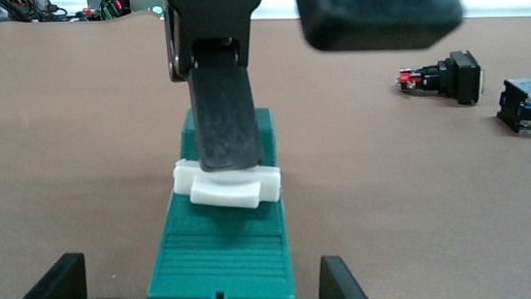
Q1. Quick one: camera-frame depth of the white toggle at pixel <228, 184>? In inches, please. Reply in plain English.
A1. Approximately 5.7 in.

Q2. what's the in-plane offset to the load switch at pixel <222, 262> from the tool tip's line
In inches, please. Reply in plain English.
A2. Roughly 0.3 in right and 0.9 in up.

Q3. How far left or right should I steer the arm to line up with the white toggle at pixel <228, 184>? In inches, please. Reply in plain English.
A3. Something like 0.4 in right.

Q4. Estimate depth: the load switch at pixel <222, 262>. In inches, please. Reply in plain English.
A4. Maybe 4.9 in.

